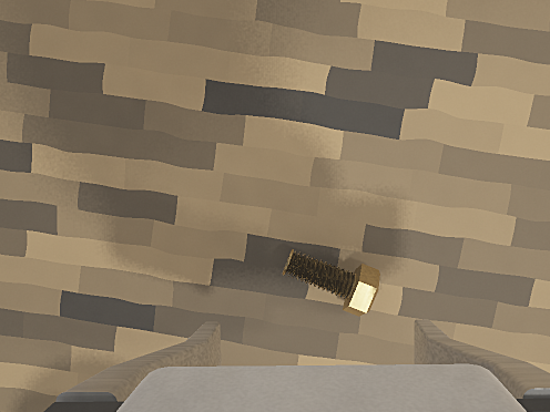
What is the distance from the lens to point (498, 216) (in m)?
0.180

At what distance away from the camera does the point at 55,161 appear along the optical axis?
0.197 meters

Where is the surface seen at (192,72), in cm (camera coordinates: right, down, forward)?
(-3.4, -5.6, 18.7)

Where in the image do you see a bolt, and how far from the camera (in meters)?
(337, 280), 0.175 meters

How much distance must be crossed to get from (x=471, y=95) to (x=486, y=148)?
0.90 inches

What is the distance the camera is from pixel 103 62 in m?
0.190

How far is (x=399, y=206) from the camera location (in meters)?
0.184

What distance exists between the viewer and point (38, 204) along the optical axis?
0.200 meters

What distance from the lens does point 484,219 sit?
18.1 cm

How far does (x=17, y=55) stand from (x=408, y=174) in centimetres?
17.2

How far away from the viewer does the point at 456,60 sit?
0.575 ft

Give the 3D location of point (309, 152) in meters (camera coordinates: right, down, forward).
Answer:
(0.015, -0.023, 0.185)

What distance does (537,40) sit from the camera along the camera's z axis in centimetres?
17.1
